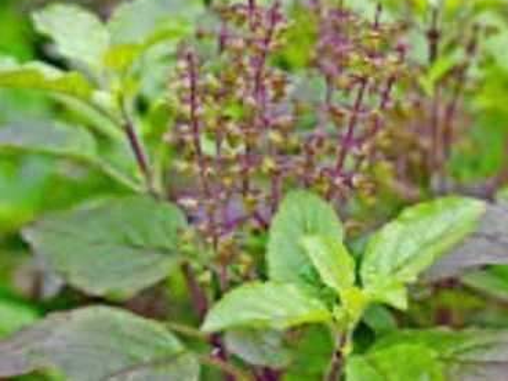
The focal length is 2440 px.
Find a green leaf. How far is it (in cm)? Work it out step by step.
Pixel: (111, 245)
Opposite edges: (33, 247), (178, 240)
Apparent span = √((178 − 33)² + (247 − 240)²) = 145 px
Physical span ≈ 3.3 cm
Depth = focal length × physical span / apparent span = 2440 × 3.3 / 145 = 55.5 cm
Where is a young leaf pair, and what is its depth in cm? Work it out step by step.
Pixel: (336, 271)
Opposite edges: (203, 326), (482, 213)
Apparent span = √((482 − 203)² + (326 − 213)²) = 301 px
Physical span ≈ 6.2 cm
Depth = focal length × physical span / apparent span = 2440 × 6.2 / 301 = 50.3 cm
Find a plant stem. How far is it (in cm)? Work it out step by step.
Pixel: (195, 293)
Opposite edges: (185, 264), (202, 322)
Apparent span = √((202 − 185)² + (322 − 264)²) = 60 px
Physical span ≈ 1.4 cm
Depth = focal length × physical span / apparent span = 2440 × 1.4 / 60 = 56.9 cm
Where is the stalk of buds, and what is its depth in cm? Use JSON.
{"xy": [261, 93], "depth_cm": 52.7}
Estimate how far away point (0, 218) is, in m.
0.649
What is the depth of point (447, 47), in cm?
59.8
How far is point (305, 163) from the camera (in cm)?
53.4
